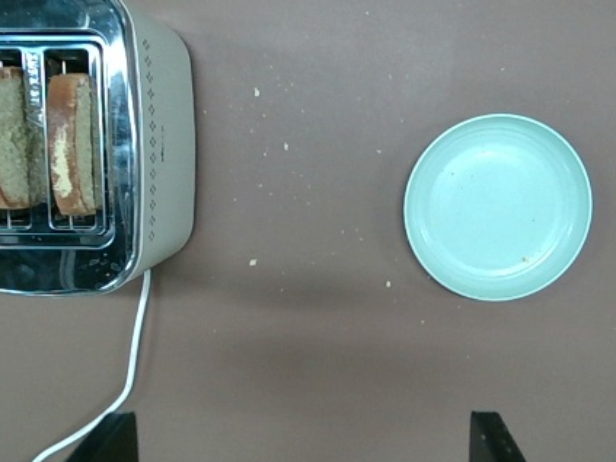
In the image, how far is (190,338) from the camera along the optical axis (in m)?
0.65

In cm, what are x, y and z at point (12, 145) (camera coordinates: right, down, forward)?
(-21.8, -6.4, 42.5)

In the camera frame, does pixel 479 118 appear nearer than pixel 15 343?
Yes

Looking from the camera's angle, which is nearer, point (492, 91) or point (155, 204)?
point (155, 204)

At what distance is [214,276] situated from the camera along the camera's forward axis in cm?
63.8

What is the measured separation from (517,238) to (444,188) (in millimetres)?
97

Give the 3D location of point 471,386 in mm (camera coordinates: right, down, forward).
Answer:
(185, 177, 636)

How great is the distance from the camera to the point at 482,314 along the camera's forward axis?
622 mm

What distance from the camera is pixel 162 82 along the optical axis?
1.643ft

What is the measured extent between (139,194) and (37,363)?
0.33 metres

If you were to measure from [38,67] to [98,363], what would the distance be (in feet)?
1.18

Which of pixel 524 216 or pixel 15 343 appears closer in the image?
pixel 524 216

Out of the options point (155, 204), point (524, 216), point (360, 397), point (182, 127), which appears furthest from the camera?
point (360, 397)

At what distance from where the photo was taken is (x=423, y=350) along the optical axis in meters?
0.63

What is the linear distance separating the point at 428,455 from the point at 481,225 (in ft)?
0.90

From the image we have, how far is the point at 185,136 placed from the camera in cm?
57.1

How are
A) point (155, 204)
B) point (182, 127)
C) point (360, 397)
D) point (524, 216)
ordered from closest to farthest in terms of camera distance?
point (155, 204) < point (182, 127) < point (524, 216) < point (360, 397)

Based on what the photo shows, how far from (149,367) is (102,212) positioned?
27.1 cm

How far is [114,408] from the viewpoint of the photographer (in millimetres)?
667

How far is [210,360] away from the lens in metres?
0.65

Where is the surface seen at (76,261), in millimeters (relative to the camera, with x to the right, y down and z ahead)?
(-182, 24, 457)

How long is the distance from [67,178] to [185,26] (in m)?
0.27

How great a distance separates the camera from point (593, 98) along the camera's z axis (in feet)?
1.90
